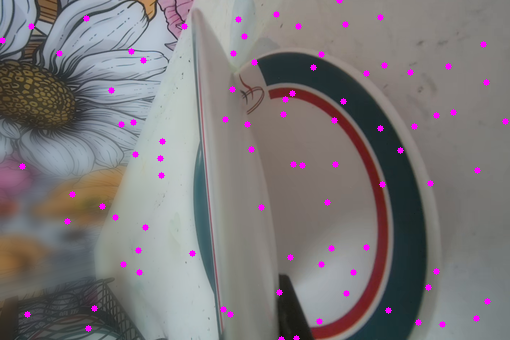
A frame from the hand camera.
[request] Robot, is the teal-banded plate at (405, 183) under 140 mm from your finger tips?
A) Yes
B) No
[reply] A
